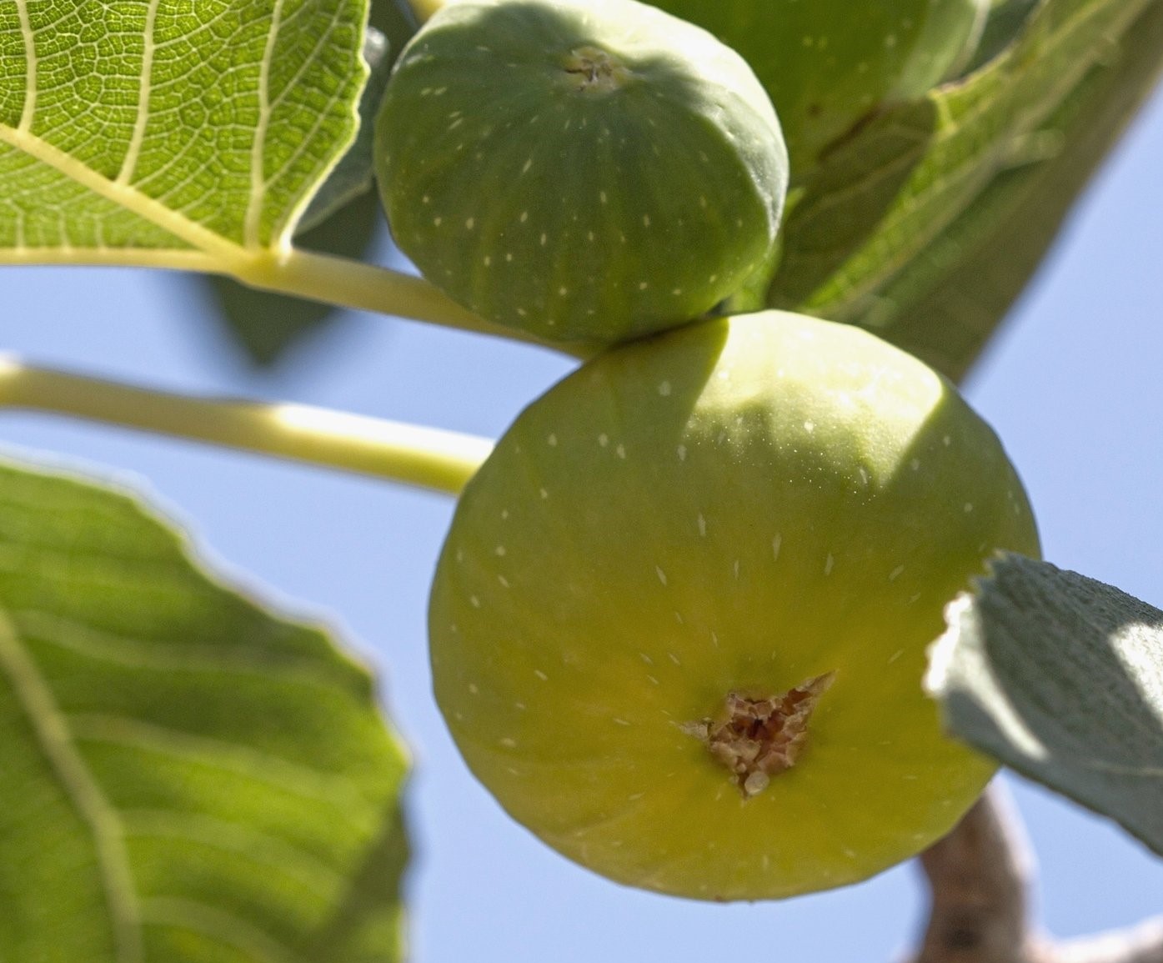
Q: Give me the longest visible dimension of the dried brown tip on fig near x=761, y=732.
A: 0.011 m
Q: how wide would u say the ripening fig near x=722, y=605 is
A: 0.046 m
Q: depth of the ripening fig near x=722, y=605
A: 0.182 m
